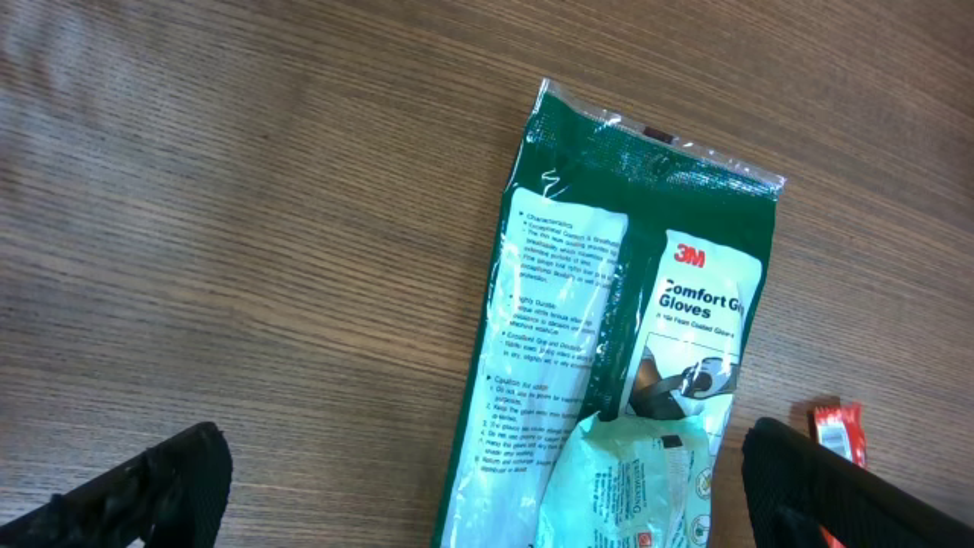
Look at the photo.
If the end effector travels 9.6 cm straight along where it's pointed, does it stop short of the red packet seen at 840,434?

Yep

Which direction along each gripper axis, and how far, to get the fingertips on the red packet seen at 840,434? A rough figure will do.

The gripper should go 19 cm right, 12 cm down and 13 cm forward.

